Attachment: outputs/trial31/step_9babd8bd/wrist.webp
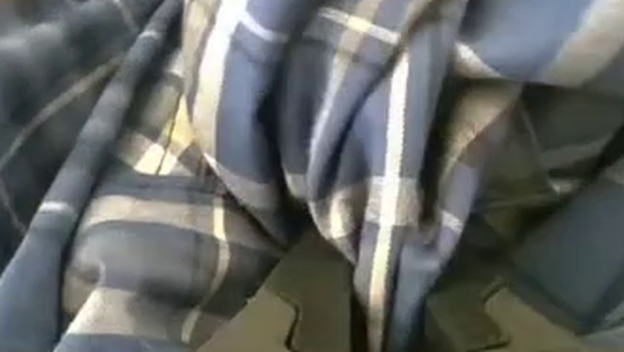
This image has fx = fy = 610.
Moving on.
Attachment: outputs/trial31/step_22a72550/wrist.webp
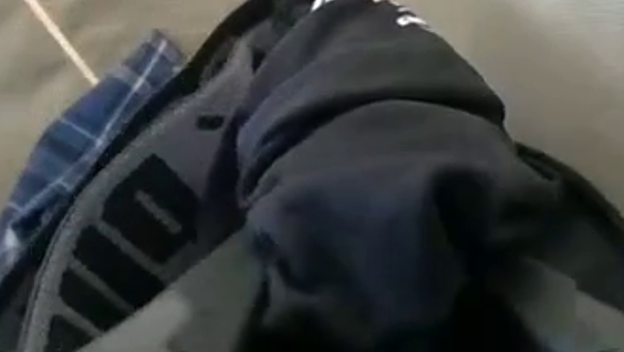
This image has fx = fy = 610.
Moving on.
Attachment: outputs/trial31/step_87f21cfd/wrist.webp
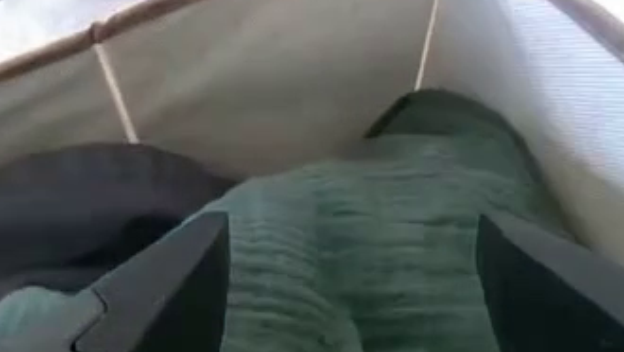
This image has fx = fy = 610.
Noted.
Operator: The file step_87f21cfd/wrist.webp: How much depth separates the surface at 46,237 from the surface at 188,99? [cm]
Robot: Approximately 4 cm.
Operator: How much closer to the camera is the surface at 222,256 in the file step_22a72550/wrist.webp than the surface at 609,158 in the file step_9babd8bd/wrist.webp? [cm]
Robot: 2 cm.
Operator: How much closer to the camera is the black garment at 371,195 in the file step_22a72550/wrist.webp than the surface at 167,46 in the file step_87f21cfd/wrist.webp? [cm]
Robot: 14 cm.
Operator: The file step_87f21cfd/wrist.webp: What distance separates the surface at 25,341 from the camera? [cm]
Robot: Approximately 6 cm.
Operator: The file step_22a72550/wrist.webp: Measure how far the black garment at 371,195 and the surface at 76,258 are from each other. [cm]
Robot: Approximately 7 cm.
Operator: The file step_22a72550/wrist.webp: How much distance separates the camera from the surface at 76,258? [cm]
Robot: Approximately 12 cm.
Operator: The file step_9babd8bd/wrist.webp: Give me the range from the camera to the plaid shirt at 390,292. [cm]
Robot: Approximately 8 cm.
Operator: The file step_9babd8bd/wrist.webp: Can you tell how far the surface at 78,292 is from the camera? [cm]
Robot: Approximately 10 cm.
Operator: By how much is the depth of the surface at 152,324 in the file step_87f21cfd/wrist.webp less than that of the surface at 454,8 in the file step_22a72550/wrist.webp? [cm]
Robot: 16 cm.
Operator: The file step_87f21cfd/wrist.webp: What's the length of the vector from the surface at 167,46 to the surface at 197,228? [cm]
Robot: Approximately 13 cm.
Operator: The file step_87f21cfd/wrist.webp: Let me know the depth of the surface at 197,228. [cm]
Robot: Approximately 10 cm.
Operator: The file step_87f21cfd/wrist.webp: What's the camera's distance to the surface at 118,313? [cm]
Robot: Approximately 7 cm.
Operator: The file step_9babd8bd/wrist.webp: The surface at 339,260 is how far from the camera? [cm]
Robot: Approximately 8 cm.
